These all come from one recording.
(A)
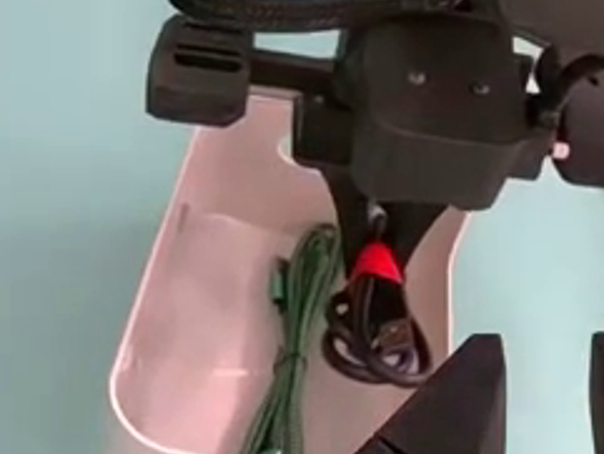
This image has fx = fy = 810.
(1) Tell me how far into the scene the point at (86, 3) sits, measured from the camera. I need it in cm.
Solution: 53.1 centimetres.
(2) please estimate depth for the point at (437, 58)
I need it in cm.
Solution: 25.0 centimetres.
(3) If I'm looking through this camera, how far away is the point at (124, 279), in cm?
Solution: 41.0 centimetres.
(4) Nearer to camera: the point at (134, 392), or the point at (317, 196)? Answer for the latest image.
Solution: The point at (134, 392).
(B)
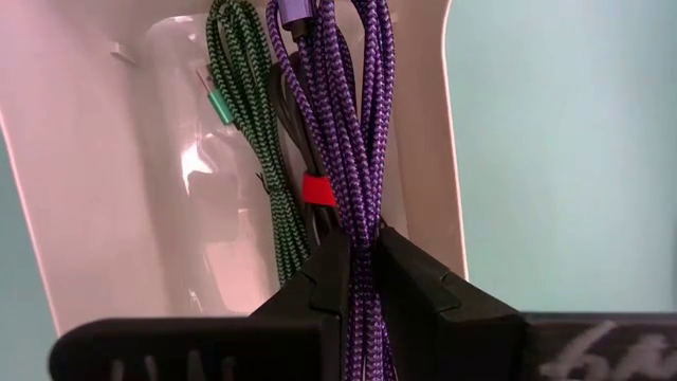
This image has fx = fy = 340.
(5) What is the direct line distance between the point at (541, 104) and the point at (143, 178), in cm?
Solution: 21.4 centimetres.
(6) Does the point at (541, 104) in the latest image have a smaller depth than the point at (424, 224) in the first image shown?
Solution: Yes.
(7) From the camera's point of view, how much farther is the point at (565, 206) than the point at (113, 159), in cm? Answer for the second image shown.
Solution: 6.0 centimetres.
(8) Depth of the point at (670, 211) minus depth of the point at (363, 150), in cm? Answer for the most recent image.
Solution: 11.9 centimetres.
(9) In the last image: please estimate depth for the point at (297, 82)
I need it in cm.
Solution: 10.3 centimetres.
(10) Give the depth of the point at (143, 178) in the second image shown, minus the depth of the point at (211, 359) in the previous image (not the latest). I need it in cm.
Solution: -23.5 centimetres.
